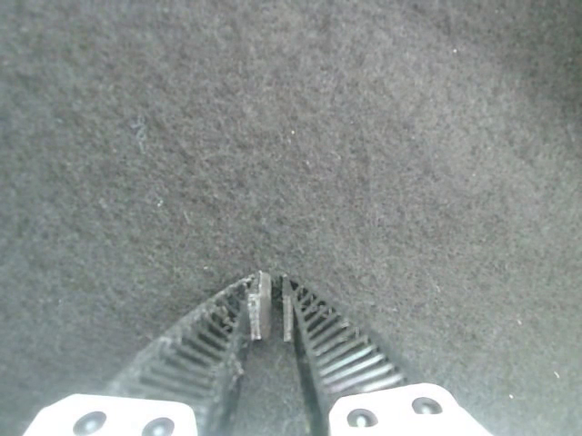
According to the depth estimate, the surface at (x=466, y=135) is 13.9 centimetres from the camera.
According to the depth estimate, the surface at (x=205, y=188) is 13.5 centimetres from the camera.
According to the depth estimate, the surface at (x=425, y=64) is 13.7 centimetres from the camera.
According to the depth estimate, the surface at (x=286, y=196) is 13.6 centimetres from the camera.
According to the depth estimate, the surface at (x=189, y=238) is 13.5 centimetres from the camera.
